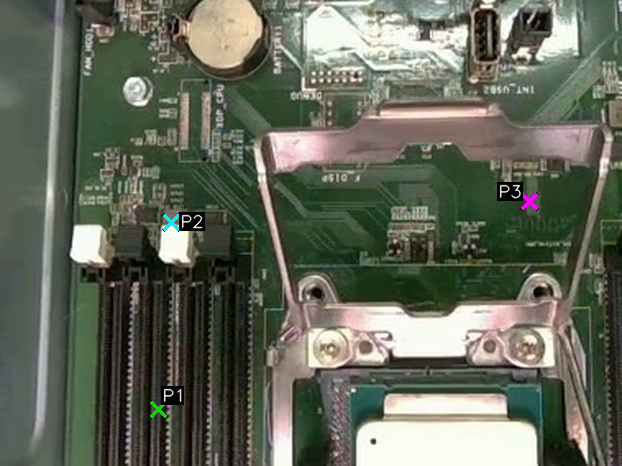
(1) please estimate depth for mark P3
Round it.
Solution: 6 inches.
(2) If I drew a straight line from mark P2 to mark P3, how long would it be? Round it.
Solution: 4 inches.
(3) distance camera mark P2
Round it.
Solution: 7 inches.
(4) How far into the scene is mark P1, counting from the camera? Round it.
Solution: 7 inches.
